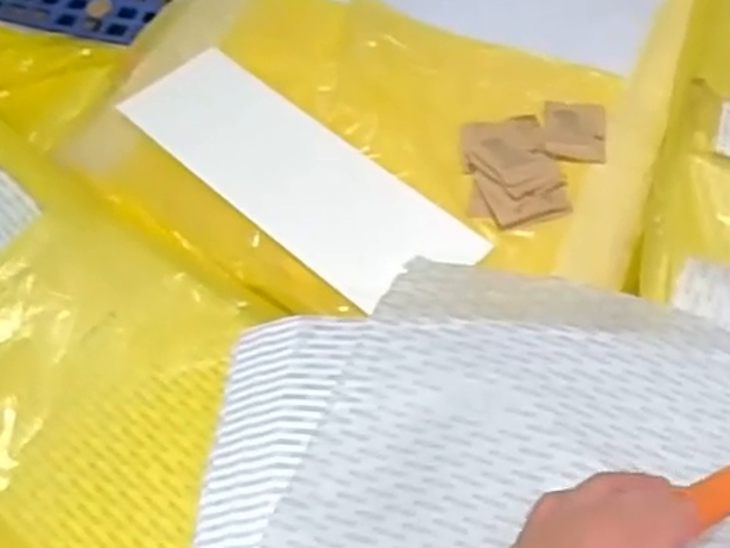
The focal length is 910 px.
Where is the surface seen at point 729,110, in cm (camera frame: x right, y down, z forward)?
(29.7, -13.3, 74.0)

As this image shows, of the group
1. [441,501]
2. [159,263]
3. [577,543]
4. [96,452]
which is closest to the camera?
[577,543]

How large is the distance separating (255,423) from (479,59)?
1.315 feet

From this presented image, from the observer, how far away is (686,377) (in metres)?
0.593

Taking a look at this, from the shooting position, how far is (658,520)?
0.390 meters

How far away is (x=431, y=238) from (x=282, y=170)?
13.6 centimetres

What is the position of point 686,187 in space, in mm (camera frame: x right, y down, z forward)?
(248, -67, 701)

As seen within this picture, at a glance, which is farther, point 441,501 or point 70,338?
point 70,338

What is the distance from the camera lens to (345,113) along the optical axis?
795 mm

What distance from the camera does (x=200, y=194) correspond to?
2.407 feet

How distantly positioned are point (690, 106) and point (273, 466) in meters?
0.443

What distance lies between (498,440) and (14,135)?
47.2cm

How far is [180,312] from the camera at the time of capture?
0.661 m

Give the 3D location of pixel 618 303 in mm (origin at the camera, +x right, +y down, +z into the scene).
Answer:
(178, 21, 640)

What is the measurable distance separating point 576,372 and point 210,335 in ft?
0.844

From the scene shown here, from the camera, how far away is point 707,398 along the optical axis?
1.906ft

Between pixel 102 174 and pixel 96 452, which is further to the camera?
pixel 102 174

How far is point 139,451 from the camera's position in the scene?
0.618m

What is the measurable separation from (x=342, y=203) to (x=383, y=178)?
0.134 ft

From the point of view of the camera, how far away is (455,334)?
1.993 ft

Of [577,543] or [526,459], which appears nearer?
[577,543]

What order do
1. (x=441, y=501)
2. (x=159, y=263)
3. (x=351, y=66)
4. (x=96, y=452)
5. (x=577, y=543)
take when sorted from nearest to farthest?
(x=577, y=543)
(x=441, y=501)
(x=96, y=452)
(x=159, y=263)
(x=351, y=66)

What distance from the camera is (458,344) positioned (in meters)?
0.600
